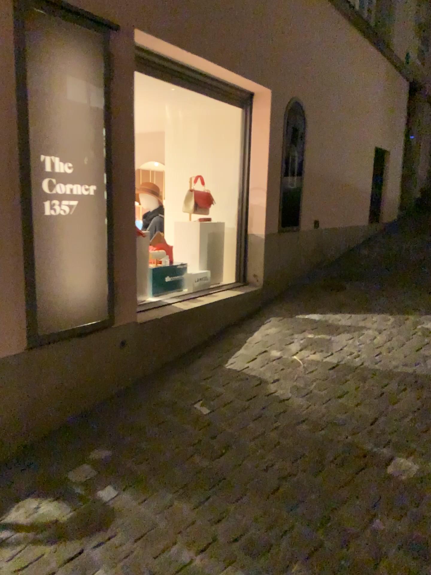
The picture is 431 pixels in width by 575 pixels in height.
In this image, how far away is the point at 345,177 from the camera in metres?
4.95

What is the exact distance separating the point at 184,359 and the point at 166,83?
173cm

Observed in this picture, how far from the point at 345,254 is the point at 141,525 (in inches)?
153

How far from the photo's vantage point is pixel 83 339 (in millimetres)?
2270

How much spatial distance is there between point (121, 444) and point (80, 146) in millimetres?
1326

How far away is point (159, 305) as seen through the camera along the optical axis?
292 cm

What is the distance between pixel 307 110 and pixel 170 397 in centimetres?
292

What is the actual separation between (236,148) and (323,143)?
1146 millimetres

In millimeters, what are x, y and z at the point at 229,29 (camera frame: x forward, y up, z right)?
(3000, 1596, 91)

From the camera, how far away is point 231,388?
2492 millimetres

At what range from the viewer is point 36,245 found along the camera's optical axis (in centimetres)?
198

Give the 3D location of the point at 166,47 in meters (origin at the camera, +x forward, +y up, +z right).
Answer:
(2.51, 1.24, -0.26)

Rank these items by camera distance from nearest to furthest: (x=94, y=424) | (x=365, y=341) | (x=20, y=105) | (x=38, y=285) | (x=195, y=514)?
(x=195, y=514) < (x=20, y=105) < (x=38, y=285) < (x=94, y=424) < (x=365, y=341)

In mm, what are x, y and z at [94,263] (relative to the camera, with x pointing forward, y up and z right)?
(2273, 88, -578)

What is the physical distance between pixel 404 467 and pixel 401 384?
69 cm

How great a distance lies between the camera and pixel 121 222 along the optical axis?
2385mm

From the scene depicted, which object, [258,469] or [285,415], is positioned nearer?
[258,469]

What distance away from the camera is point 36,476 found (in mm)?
1866

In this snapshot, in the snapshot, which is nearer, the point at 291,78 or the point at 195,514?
the point at 195,514

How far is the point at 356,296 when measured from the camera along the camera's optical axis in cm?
386

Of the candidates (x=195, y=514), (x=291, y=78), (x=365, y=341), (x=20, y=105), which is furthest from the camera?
(x=291, y=78)

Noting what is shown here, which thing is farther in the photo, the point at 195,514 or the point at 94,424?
the point at 94,424

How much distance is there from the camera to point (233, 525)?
62.5 inches
